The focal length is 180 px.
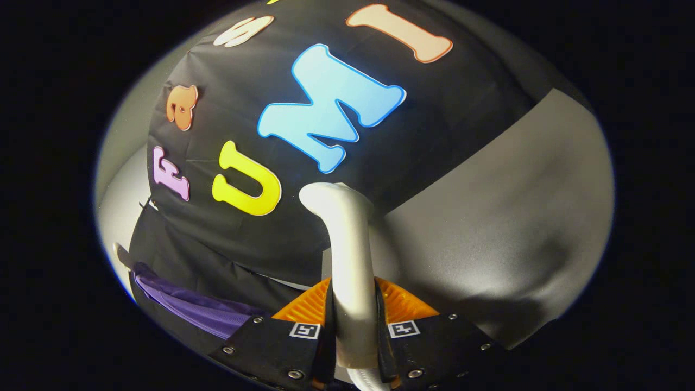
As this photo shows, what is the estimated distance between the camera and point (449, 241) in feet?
0.46

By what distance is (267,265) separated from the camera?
2.519 feet

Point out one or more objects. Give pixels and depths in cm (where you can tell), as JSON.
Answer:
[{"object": "garment steamer", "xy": [347, 271], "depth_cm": 11.2}, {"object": "purple garment", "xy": [201, 307]}]

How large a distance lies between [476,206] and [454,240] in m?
0.04

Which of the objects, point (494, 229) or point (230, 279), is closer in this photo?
point (494, 229)

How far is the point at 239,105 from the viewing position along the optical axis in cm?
36.3

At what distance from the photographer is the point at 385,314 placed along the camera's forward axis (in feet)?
0.26

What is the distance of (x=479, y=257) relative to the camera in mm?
111

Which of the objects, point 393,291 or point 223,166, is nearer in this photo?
point 393,291

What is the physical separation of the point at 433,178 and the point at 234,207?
2.446 ft

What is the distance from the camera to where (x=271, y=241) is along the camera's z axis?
70.7cm

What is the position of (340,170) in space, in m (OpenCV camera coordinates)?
(-0.036, -0.108, 0.512)

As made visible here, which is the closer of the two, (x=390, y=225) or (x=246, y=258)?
(x=390, y=225)

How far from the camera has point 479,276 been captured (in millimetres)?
103

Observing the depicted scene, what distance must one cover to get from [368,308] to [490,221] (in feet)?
0.40

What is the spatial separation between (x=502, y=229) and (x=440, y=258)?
0.211 feet

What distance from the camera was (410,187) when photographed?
537 mm

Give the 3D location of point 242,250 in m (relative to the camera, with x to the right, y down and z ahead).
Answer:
(-0.547, 0.271, 0.731)
